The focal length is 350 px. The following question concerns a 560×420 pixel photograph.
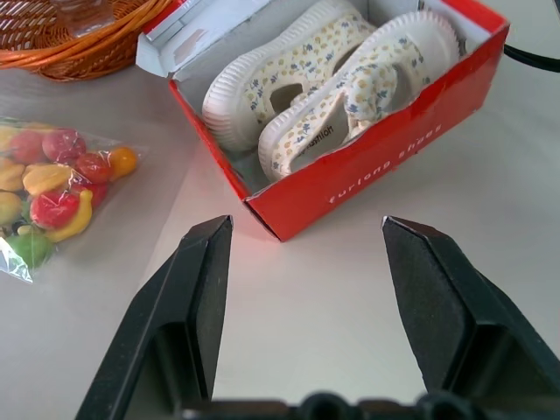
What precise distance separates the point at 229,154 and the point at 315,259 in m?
0.105

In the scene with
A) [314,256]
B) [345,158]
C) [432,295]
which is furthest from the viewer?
[314,256]

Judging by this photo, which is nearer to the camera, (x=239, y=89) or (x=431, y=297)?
(x=431, y=297)

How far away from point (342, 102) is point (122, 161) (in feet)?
0.675

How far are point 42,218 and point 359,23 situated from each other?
0.282 meters

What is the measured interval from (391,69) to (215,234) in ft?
0.573

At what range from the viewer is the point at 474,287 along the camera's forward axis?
0.064m

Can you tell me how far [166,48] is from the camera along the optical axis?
11.60 inches

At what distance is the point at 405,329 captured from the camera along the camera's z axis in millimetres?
89

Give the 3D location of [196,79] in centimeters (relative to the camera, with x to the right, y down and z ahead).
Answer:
(-6.7, -10.6, 27.2)

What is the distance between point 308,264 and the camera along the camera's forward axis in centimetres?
24.9

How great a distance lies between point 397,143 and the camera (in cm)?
22.1

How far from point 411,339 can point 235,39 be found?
257mm

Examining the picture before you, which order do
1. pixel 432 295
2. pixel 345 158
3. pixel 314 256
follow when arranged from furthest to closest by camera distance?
pixel 314 256, pixel 345 158, pixel 432 295

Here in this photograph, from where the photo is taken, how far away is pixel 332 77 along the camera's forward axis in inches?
8.52

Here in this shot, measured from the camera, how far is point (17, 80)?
1.333 ft

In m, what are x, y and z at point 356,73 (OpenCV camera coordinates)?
(0.044, -0.082, 0.200)

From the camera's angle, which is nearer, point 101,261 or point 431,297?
point 431,297

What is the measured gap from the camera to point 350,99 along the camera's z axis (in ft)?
0.651

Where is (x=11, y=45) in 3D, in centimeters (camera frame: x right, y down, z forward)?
(-30.6, -19.0, 38.4)

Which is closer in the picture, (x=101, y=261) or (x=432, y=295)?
(x=432, y=295)

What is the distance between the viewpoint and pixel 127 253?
28.4 cm
